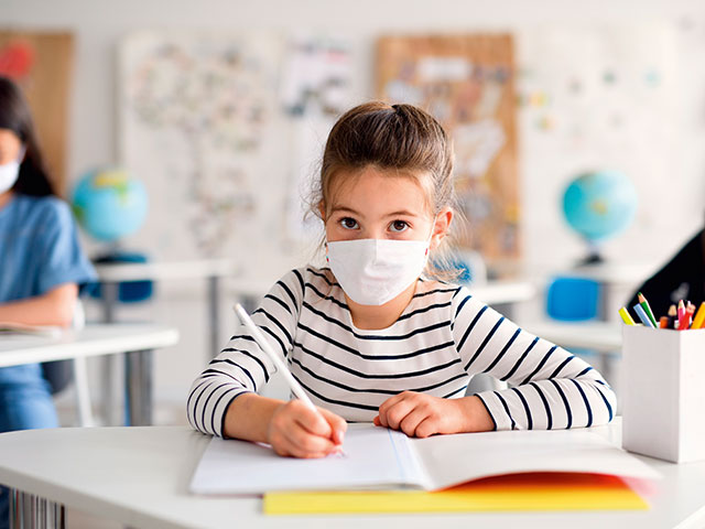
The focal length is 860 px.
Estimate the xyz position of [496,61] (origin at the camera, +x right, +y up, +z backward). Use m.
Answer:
(0.74, 1.05, -4.44)

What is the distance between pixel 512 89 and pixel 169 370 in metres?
2.34

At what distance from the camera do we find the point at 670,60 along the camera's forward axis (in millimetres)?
4352

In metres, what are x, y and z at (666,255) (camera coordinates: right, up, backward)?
(1.61, 0.05, -4.40)

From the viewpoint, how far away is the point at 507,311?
9.16 ft

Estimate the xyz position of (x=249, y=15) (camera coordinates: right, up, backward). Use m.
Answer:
(-0.54, 1.31, -4.54)

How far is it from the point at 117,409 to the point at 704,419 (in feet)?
11.7

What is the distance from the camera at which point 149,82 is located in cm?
452

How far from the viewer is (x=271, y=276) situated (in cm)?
409

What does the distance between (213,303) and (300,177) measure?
36.3 inches

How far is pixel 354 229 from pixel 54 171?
3738 mm

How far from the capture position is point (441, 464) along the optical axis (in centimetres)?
79

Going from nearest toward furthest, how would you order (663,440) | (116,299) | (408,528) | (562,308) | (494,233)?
(408,528), (663,440), (562,308), (116,299), (494,233)

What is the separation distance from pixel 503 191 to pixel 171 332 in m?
3.01

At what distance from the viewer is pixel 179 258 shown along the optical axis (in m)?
4.57

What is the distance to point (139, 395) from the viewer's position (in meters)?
1.77

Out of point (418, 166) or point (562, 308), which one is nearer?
point (418, 166)

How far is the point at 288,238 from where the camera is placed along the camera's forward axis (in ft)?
15.0

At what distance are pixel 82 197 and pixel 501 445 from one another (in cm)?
328

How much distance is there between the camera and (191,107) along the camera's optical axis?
179 inches

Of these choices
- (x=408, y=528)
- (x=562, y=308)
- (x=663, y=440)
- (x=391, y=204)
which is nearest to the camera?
(x=408, y=528)

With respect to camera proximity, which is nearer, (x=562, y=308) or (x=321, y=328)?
(x=321, y=328)

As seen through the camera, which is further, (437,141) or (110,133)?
(110,133)
